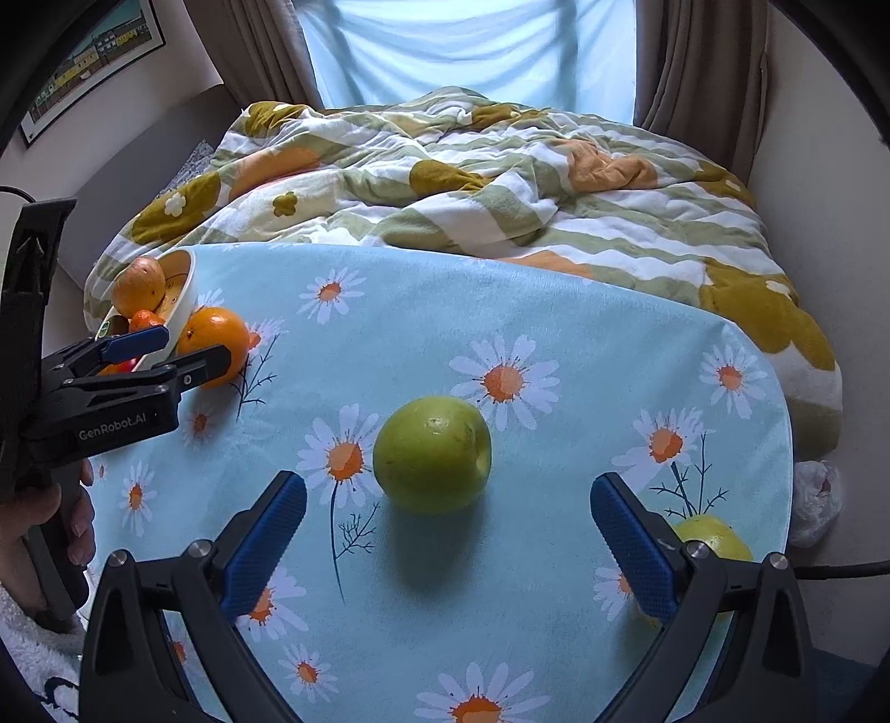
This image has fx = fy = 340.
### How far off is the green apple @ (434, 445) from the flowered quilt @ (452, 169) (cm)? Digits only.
60.1

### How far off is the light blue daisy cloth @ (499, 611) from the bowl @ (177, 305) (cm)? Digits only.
32.3

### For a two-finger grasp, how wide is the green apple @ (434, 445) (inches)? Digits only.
1.9

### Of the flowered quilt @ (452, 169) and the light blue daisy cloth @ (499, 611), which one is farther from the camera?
flowered quilt

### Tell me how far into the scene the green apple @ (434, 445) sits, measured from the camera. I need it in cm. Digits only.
12.4

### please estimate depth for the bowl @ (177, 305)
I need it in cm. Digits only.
22.4

